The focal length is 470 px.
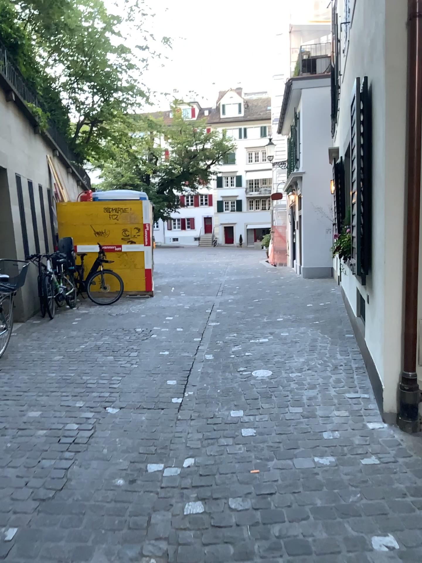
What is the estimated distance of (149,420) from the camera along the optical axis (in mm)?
3328

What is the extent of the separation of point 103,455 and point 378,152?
253 centimetres

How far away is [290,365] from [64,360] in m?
2.32

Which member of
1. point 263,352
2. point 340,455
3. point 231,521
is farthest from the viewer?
point 263,352

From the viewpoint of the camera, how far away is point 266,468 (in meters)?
2.56

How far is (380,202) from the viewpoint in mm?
2963

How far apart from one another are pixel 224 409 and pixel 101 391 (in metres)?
1.12

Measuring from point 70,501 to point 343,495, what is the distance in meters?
1.33

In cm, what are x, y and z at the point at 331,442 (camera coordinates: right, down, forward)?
(73, 100, 281)

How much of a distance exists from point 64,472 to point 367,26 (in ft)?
12.4

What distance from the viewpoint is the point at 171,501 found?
229 centimetres

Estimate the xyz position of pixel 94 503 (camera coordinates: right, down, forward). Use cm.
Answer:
(-56, 111, 228)

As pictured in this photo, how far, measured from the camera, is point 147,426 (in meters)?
3.21

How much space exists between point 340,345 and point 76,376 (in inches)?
107

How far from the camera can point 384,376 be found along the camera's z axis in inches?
118

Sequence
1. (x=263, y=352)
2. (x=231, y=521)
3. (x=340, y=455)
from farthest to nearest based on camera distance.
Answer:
1. (x=263, y=352)
2. (x=340, y=455)
3. (x=231, y=521)

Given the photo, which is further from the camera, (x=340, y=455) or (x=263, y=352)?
(x=263, y=352)

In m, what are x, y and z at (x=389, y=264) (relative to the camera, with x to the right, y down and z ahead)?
(1.10, -0.07, 2.87)

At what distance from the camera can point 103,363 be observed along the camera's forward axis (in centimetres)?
480

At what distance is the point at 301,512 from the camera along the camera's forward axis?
2.14 meters

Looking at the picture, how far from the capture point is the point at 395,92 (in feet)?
9.23
